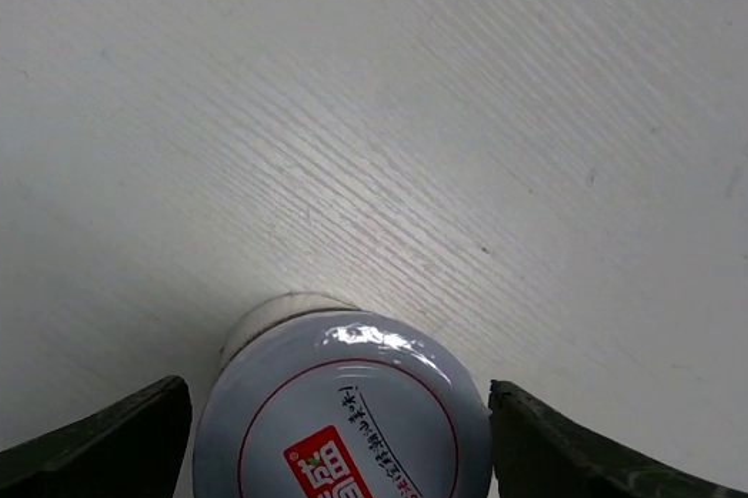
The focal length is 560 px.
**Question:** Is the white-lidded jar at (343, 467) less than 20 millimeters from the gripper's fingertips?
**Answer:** No

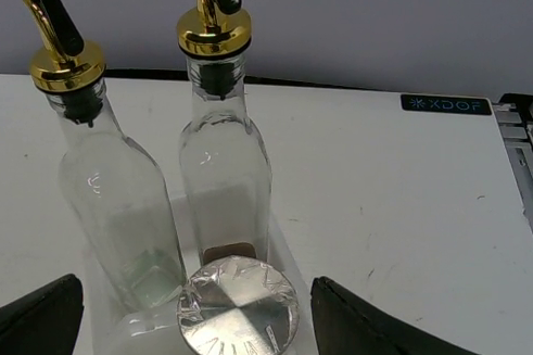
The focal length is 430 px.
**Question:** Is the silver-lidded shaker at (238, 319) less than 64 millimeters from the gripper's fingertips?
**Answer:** No

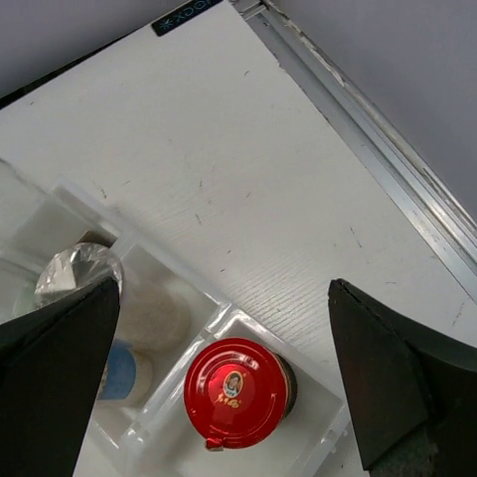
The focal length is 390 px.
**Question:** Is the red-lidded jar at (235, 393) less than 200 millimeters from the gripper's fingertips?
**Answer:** Yes

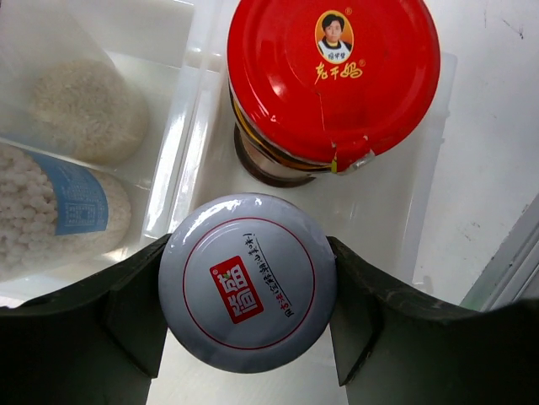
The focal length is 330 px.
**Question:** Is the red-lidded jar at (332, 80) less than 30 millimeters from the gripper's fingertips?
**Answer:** No

